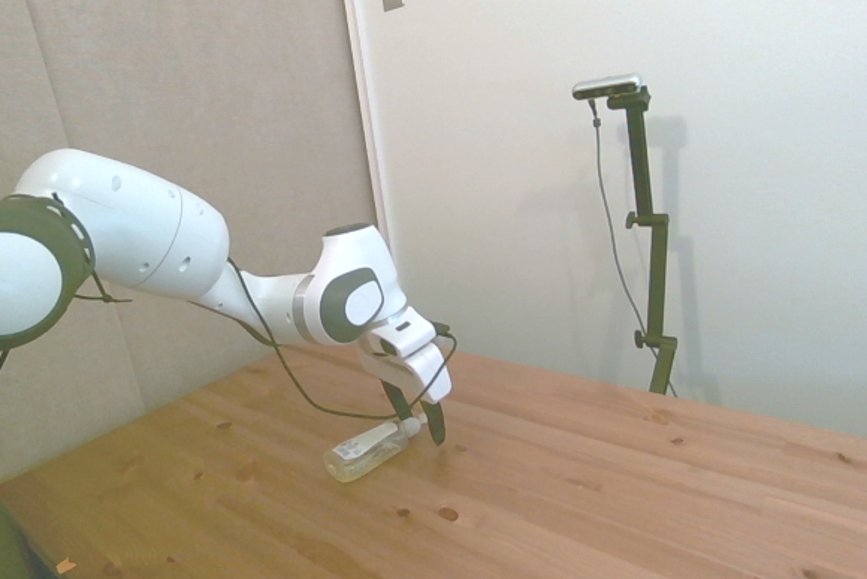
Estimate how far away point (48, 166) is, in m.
0.481
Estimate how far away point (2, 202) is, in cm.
41.4
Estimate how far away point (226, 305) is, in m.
0.720
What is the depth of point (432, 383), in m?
0.787
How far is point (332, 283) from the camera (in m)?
0.719
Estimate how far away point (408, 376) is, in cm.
81.9
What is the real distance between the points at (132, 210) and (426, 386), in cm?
43.3
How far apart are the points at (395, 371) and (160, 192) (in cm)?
43.6
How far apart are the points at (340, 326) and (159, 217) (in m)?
0.262
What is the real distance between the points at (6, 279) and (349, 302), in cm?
38.2
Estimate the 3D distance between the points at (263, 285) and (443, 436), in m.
0.344
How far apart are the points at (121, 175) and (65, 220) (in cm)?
7.7
